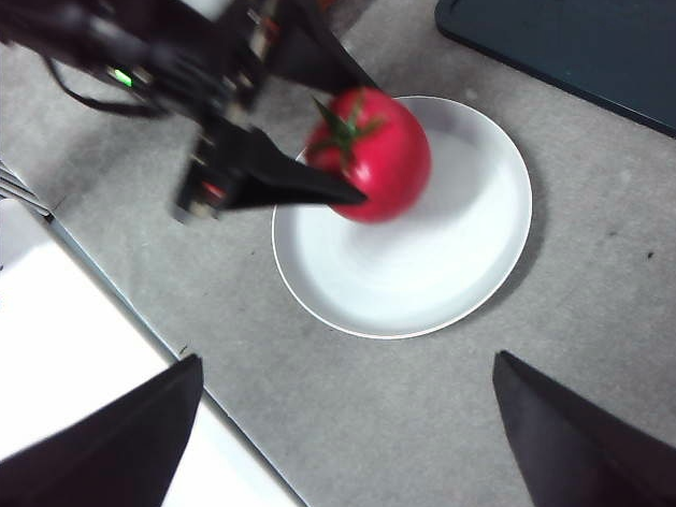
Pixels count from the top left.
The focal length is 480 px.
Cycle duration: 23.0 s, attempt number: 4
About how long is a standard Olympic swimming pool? 50 metres
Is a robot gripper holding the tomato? Yes, it is.
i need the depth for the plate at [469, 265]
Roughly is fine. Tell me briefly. Approximately 32 cm.
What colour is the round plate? The plate is white.
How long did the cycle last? 23.0 s
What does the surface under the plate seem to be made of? It looks like concrete or stone.
